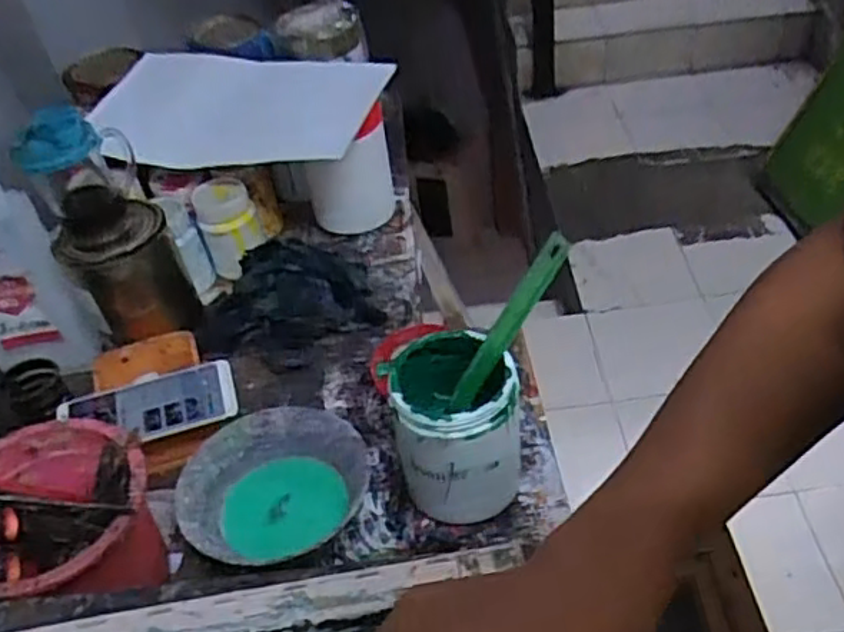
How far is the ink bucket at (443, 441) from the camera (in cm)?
65.9
